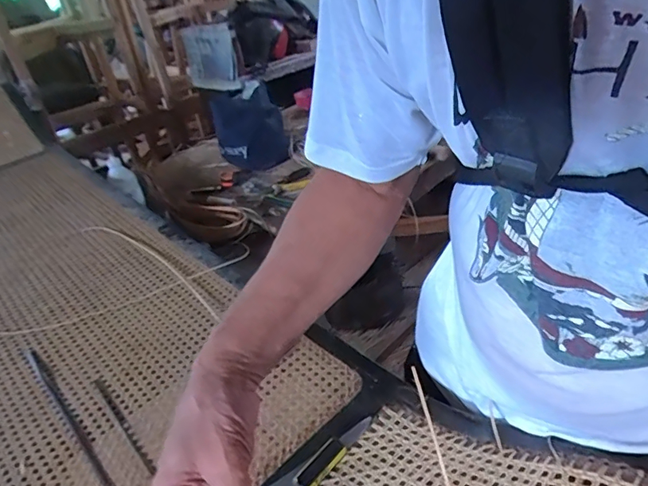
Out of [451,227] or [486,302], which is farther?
[451,227]

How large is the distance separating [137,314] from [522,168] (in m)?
0.67

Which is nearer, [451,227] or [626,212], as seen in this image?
[626,212]

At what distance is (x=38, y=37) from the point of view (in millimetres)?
1754

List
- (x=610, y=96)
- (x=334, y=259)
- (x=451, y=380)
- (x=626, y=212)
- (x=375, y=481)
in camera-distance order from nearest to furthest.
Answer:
(x=610, y=96) < (x=626, y=212) < (x=334, y=259) < (x=375, y=481) < (x=451, y=380)

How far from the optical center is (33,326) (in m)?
0.75

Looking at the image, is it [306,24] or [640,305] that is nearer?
[640,305]

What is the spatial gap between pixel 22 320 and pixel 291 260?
600 millimetres

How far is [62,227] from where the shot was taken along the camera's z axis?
0.95 metres

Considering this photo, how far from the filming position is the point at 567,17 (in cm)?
18.4

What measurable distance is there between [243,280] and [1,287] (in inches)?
17.40

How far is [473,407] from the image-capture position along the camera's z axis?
0.55 metres

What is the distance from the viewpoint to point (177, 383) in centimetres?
63.4

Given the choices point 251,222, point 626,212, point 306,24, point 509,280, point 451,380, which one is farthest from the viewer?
point 306,24

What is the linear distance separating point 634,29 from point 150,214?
92.9 centimetres

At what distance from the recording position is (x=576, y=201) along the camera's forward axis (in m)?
0.24

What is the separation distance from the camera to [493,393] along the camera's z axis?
1.518 feet

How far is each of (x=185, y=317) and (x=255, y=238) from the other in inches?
11.85

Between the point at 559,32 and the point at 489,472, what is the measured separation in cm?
40.0

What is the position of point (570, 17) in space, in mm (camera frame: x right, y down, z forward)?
(98, -89, 184)

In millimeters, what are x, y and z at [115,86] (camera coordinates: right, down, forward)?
(-1118, -840, 2495)

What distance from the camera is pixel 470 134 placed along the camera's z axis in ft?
0.85

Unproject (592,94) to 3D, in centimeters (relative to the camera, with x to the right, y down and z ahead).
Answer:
(11.4, -6.3, 19.6)
